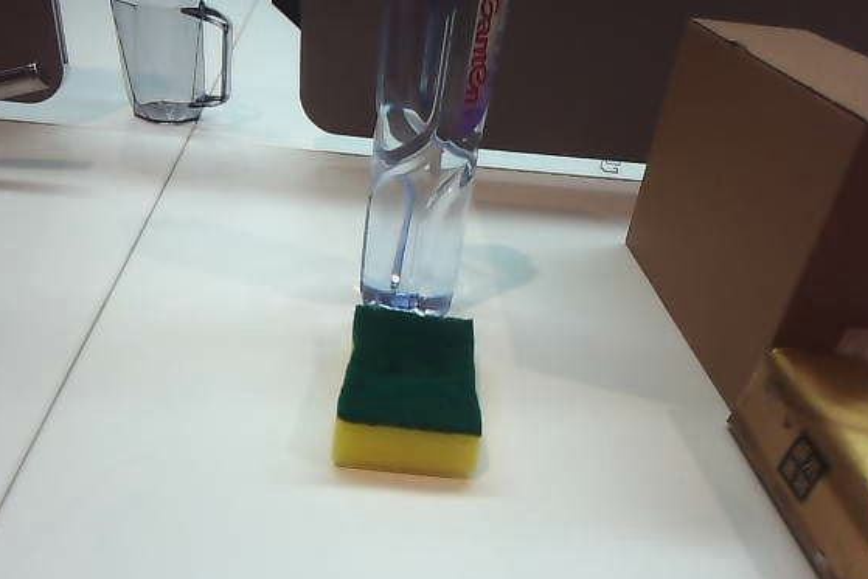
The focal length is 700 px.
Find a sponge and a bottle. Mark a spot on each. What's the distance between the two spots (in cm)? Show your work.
Sponge: at (409, 407), depth ≈ 34.1 cm
Bottle: at (440, 45), depth ≈ 35.7 cm
Offset across the image ≈ 18.3 cm
Depth offset = 35.7 - 34.1 = 1.6 cm
Total distance = √(offset across the image² + depth offset²) = √(18.3² + 1.6²) = 18.4 cm
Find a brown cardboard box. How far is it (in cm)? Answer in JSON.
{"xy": [772, 232], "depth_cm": 38.5}
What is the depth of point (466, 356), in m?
0.387
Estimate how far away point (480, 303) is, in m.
0.489
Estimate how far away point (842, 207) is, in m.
0.335
